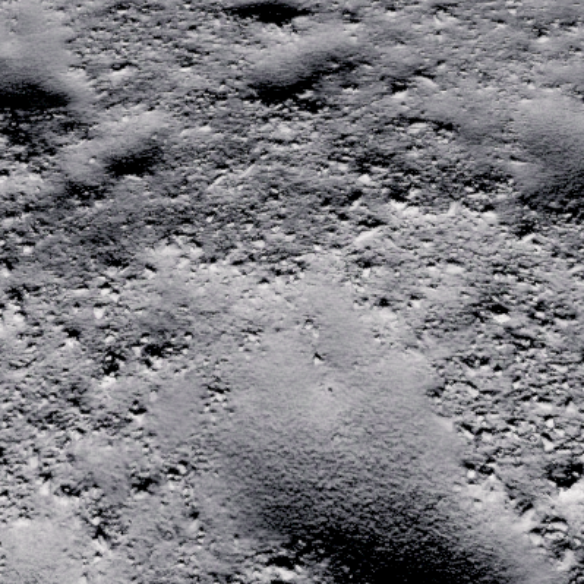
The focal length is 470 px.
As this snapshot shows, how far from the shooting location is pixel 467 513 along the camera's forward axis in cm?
247

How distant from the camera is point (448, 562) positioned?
7.86 feet

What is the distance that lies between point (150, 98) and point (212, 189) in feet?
3.69

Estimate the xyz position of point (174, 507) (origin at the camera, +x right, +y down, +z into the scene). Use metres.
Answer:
(-0.60, 1.05, 2.46)

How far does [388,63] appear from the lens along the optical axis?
368 cm

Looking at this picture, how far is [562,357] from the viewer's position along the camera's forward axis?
8.95 ft

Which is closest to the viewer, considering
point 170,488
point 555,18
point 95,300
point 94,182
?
point 170,488

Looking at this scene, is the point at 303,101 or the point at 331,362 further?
the point at 303,101

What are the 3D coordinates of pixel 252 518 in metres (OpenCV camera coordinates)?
(-0.21, 1.07, 2.45)

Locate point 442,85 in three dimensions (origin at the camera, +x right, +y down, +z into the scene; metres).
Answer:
(1.16, -1.61, 3.55)

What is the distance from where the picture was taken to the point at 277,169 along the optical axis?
3.25 m

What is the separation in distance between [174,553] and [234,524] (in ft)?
1.01

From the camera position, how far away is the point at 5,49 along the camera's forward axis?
3826 millimetres

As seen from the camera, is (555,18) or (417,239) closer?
(417,239)

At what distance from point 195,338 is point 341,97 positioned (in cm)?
217

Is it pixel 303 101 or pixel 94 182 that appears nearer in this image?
pixel 94 182

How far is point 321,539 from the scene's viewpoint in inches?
95.3

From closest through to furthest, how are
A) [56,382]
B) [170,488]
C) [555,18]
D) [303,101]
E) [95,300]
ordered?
[170,488] → [56,382] → [95,300] → [303,101] → [555,18]

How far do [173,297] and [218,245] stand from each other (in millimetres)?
446

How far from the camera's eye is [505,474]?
2.53 meters

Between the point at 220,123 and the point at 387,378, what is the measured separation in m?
2.19

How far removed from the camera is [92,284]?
290 cm

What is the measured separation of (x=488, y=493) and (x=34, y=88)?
4266 millimetres
